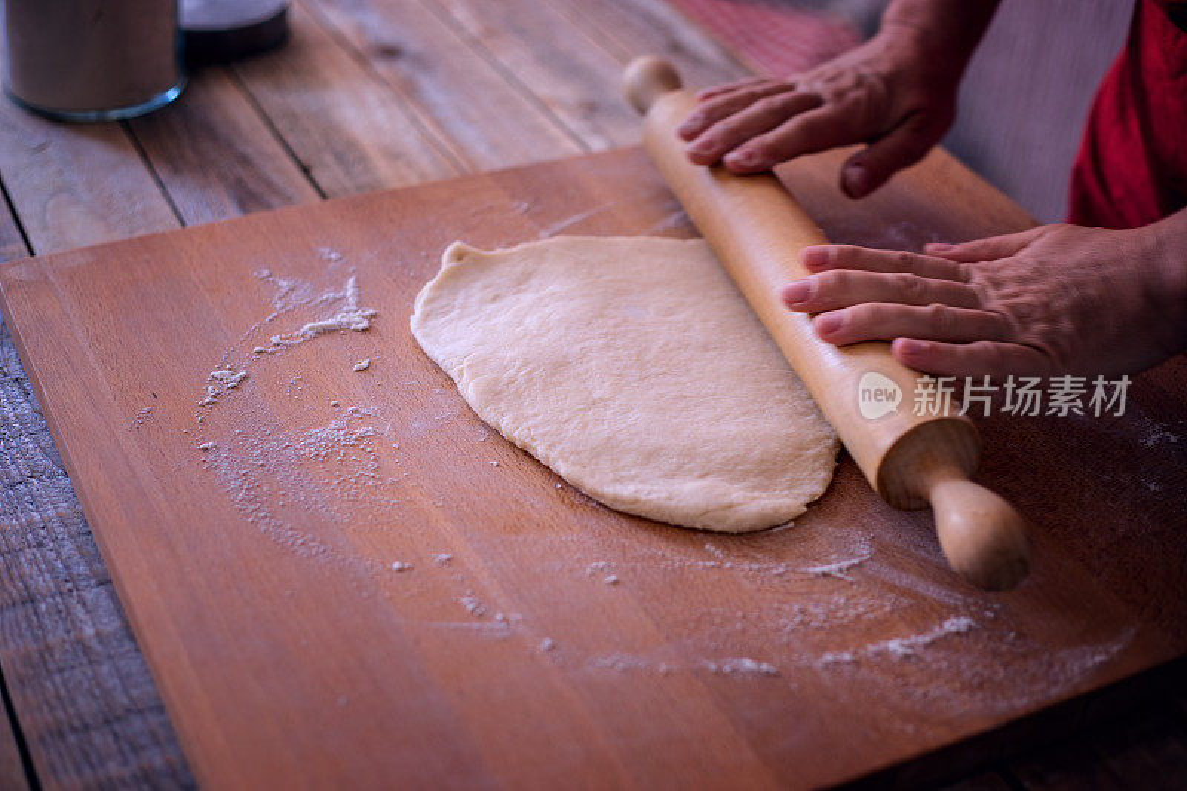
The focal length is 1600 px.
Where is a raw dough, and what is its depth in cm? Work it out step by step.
Location: (631, 376)
Edge pixels: (438, 275), (830, 480)
Span in the image = sqrt((830 - 438)^2 + (480 - 275)^2) = 442 px
Actual span: about 25.2 cm
Depth = focal length * actual span / span in the image = 1600 * 25.2 / 442 = 91.2 cm
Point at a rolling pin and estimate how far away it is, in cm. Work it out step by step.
Location: (828, 368)
Edge pixels: (628, 66), (1011, 586)
Span in the image = sqrt((1011 - 628)^2 + (586 - 66)^2) = 646 px
Actual span: about 34.4 cm
Depth = focal length * actual span / span in the image = 1600 * 34.4 / 646 = 85.2 cm
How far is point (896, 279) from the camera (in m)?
0.878
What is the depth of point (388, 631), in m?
0.786
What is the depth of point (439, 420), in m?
0.895
